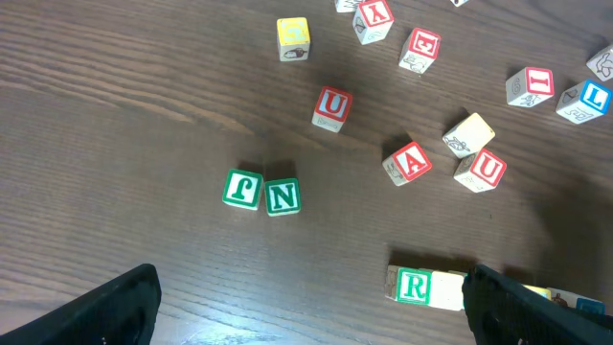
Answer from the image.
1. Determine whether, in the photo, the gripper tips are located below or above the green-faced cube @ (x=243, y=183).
below
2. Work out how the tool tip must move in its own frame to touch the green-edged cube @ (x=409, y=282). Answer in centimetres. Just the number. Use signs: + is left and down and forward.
-8.8, 13.1, 12.9
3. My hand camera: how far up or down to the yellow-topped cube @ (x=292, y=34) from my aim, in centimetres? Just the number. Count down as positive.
-6.0
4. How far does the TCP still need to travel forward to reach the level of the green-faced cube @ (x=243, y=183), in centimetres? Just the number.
17.0
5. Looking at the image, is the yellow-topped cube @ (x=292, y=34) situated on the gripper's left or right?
left
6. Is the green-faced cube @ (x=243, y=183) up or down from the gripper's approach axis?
down
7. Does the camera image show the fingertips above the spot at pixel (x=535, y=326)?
yes
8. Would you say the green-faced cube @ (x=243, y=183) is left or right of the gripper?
left
